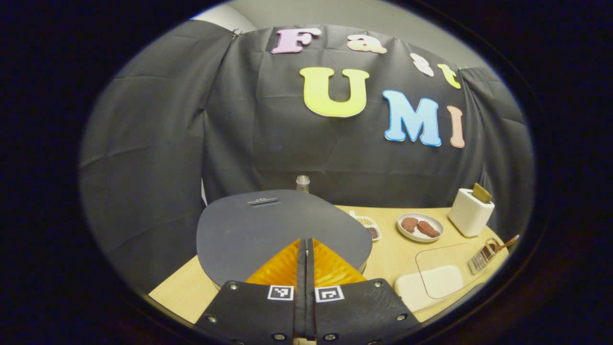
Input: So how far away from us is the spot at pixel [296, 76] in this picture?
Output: 65.1 cm
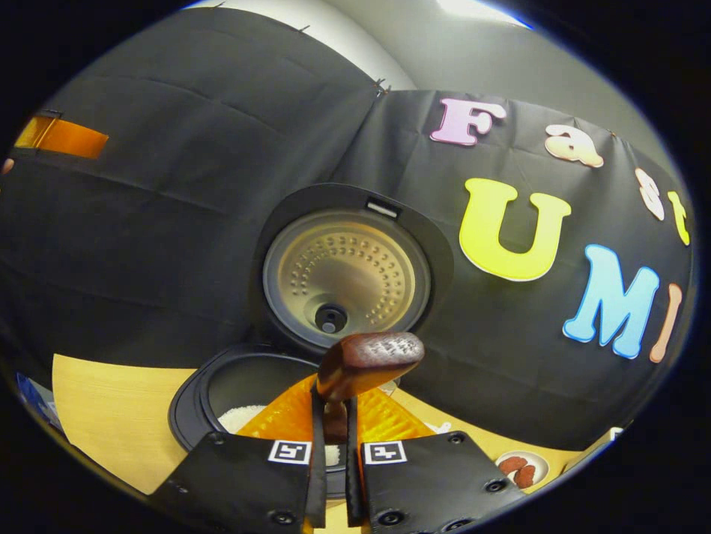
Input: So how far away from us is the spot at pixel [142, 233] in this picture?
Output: 58.1 cm
